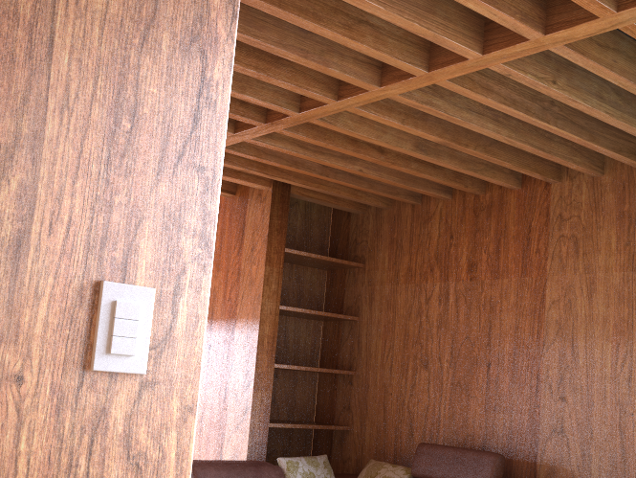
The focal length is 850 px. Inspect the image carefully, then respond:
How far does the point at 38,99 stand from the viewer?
1.17 m

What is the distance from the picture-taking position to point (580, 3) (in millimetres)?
2651

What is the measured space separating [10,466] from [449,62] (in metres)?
2.52

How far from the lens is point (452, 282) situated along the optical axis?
5.30 m

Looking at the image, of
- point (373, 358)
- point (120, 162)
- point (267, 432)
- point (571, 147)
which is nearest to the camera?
point (120, 162)

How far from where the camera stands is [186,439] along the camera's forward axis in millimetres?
1266

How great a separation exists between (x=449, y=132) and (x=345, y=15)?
1.28m

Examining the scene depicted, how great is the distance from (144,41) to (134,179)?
21 cm

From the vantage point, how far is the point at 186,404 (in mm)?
1271

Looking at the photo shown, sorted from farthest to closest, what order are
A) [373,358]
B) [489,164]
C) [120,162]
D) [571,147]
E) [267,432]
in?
[373,358] > [267,432] > [489,164] > [571,147] > [120,162]

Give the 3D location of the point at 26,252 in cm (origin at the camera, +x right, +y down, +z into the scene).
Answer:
(-39, 2, 114)

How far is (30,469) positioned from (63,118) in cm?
47

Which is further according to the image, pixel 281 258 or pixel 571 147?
pixel 281 258

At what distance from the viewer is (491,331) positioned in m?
4.99

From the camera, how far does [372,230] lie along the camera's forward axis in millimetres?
5995

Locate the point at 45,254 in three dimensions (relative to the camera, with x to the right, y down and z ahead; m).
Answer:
(-0.37, 0.02, 1.16)

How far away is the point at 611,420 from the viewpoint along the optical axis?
4.26m

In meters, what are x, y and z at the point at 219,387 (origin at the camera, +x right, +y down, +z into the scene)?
(-0.65, 0.99, 5.65)

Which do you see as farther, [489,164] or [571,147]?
[489,164]

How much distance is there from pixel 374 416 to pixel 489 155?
6.91 feet

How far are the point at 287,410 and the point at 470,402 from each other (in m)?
1.51

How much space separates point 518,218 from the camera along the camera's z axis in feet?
16.3
